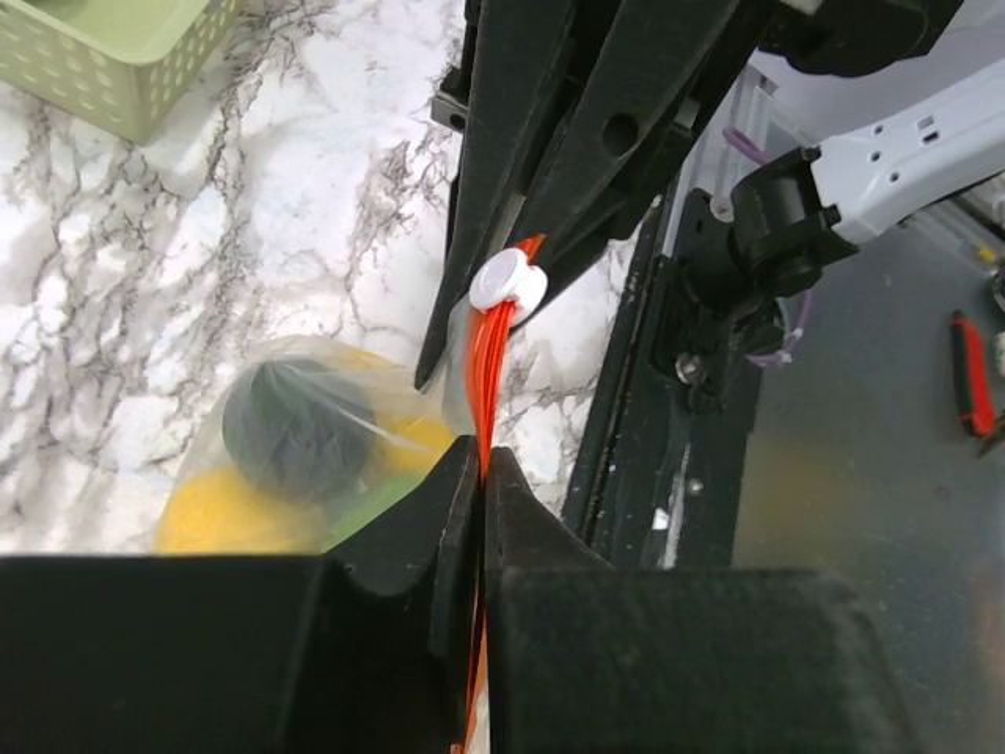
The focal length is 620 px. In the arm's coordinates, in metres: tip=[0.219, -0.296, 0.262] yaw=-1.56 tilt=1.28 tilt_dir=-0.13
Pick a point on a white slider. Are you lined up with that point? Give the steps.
White slider: pixel (507, 278)
Where the gripper would land if it went straight down: (325, 556)
Error right in the image ~ -0.006 m (as if seen from straight overhead; perspective puts the point's pixel right of the landing spot)
Error up in the image ~ 0.033 m
Image right, in the arm's axes = (cos(yaw), sin(yaw)) = (cos(-1.56), sin(-1.56)) = (0.011, -1.000)
Image up, in the arm's axes = (-sin(yaw), cos(yaw)) = (1.000, 0.011)
Move = error right * image right + error up * image up = -0.006 * (0.011, -1.000) + 0.033 * (1.000, 0.011) = (0.033, 0.006) m
Goal = tip + move = (0.219, -0.296) + (0.033, 0.006) = (0.252, -0.290) m
Length of the move = sqrt(0.033**2 + 0.006**2) = 0.034 m
Lined up (within 0.02 m)? 0.034 >= 0.02, so no
